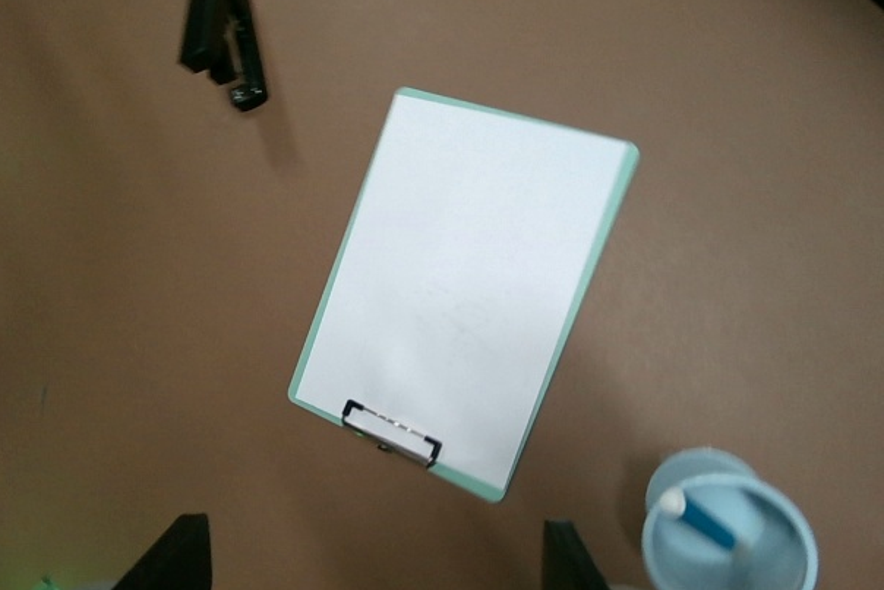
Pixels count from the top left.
How much farther forward along the gripper's axis is the blue marker near (x=703, y=518) than the fingertips?
=> 21.0 cm.
left or right of the jaws: the blue marker near (x=703, y=518)
=> Right.
